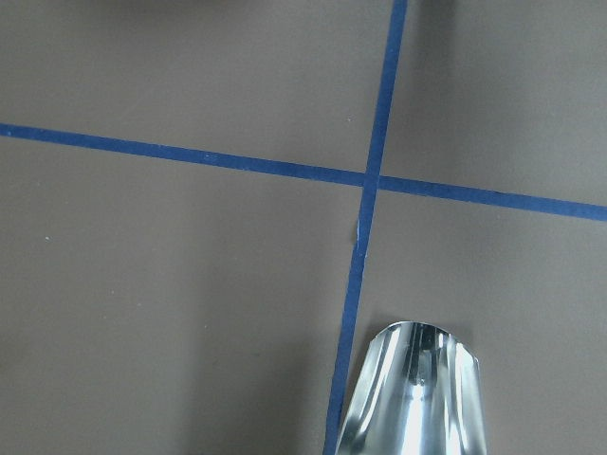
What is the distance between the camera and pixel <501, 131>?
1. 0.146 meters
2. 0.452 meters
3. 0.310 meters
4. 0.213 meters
3.
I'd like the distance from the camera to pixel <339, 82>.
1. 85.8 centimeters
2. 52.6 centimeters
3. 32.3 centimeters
3.
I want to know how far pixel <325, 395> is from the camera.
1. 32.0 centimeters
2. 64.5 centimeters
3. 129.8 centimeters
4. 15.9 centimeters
1.
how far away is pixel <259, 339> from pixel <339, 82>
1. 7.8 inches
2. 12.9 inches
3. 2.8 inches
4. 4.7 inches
1.
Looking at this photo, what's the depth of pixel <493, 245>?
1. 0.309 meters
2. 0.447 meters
1.
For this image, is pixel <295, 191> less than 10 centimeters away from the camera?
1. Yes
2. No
2.
